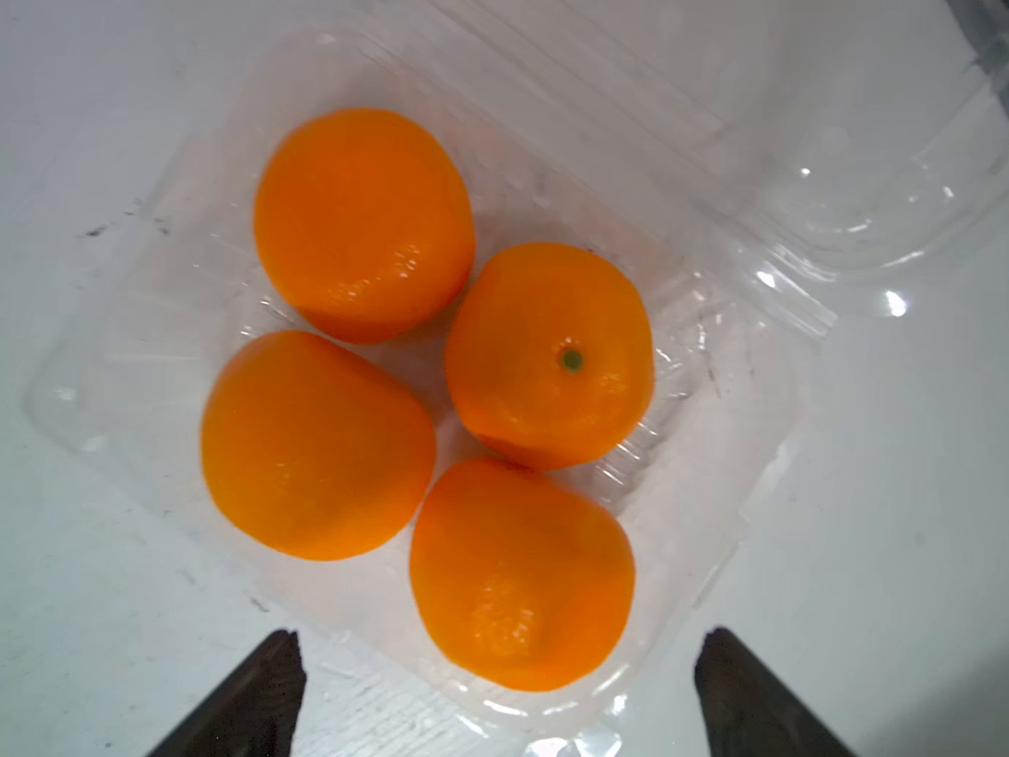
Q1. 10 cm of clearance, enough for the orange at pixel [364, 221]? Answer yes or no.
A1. yes

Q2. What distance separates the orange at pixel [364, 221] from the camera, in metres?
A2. 0.154

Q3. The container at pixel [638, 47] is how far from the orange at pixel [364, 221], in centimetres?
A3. 14.7

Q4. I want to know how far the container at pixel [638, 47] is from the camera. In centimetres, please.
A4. 21.3

